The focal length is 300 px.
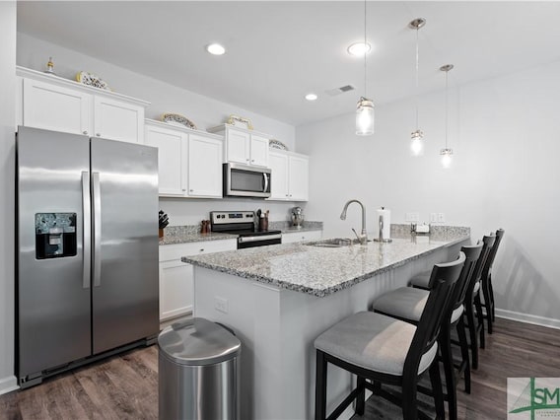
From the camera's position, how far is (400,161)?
394cm

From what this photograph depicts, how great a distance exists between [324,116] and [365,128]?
295cm

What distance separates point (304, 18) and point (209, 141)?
184cm

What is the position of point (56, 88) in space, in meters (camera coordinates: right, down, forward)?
(-1.74, -0.95, 2.43)

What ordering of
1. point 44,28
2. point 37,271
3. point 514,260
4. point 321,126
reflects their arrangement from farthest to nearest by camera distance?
point 321,126 → point 514,260 → point 44,28 → point 37,271

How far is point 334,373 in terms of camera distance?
1628 millimetres

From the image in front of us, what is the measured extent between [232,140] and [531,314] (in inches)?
152

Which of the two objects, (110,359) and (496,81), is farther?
(496,81)

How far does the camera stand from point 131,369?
89.7 inches

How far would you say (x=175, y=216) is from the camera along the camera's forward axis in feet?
12.0

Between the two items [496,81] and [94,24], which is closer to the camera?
[94,24]

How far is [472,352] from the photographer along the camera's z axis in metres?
2.11

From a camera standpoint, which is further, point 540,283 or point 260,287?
point 540,283

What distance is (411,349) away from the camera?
109 centimetres

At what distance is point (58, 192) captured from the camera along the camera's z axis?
7.04ft

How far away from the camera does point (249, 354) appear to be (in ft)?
4.60

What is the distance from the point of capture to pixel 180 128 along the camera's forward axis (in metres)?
3.38

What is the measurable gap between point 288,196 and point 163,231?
6.68ft

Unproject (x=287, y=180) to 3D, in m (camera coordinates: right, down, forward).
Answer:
(0.12, -0.45, 4.71)

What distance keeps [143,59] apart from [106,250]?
1.87 m

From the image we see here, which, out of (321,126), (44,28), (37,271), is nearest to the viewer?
(37,271)

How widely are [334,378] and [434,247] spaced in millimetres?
1142

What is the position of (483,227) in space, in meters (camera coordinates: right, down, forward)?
(2.28, 0.19, 3.28)
